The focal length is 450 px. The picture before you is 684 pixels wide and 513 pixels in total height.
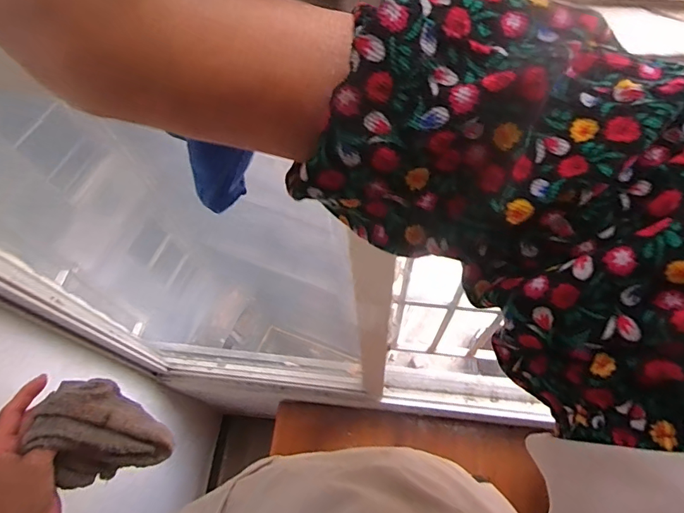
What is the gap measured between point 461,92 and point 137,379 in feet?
4.40

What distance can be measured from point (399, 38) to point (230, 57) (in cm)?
5.5

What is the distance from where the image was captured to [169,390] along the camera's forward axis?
1359 mm

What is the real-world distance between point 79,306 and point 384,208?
95.6cm

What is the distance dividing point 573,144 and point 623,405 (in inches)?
3.34

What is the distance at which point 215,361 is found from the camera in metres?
1.36

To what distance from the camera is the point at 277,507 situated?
26.9 cm

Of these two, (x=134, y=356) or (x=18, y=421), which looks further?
(x=134, y=356)

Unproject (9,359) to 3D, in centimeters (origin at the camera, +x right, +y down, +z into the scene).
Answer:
(-60.3, 18.7, 83.9)

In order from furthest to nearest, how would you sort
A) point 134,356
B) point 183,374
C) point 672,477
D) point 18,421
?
point 183,374 → point 134,356 → point 18,421 → point 672,477

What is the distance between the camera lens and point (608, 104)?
0.14 m

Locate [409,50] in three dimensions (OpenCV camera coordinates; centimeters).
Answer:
(1.9, -5.8, 12.5)

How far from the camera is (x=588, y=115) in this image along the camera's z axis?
14.0cm

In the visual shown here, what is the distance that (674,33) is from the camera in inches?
8.79

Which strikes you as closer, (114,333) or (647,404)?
(647,404)

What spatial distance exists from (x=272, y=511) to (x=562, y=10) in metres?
0.29

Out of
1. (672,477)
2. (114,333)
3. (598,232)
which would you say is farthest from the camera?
(114,333)

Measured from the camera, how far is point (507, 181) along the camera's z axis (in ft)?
0.45

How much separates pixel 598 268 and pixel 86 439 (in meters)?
0.46

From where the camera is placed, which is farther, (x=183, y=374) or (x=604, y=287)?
(x=183, y=374)

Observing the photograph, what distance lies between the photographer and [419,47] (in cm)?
12.6

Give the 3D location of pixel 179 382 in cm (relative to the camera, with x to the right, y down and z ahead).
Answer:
(-47.2, 36.6, 133.2)

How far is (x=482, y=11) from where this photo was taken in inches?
5.12
